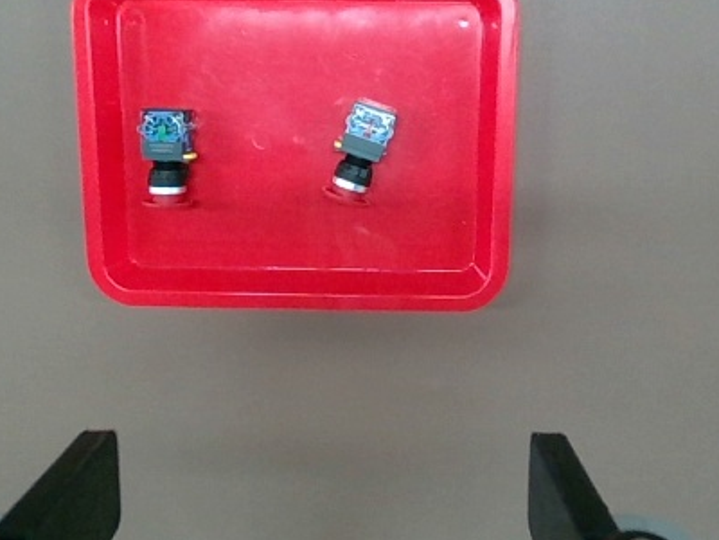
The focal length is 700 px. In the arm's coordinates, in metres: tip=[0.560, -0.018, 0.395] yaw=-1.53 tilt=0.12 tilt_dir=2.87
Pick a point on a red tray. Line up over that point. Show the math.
Red tray: pixel (266, 51)
Going straight down, the gripper lands at: (374, 166)
Error right in the picture ~ -0.083 m
Error up in the picture ~ 0.088 m
Picture right, in the arm's axes = (cos(yaw), sin(yaw)) = (cos(-1.53), sin(-1.53)) = (0.041, -0.999)
Picture up, in the arm's axes = (-sin(yaw), cos(yaw)) = (0.999, 0.041)
Move = error right * picture right + error up * picture up = -0.083 * (0.041, -0.999) + 0.088 * (0.999, 0.041) = (0.085, 0.087) m
Target = tip + move = (0.560, -0.018) + (0.085, 0.087) = (0.645, 0.069) m
Length of the move = sqrt(0.085**2 + 0.087**2) = 0.122 m
Already lined up (within 0.02 m)? 0.122 >= 0.02, so no
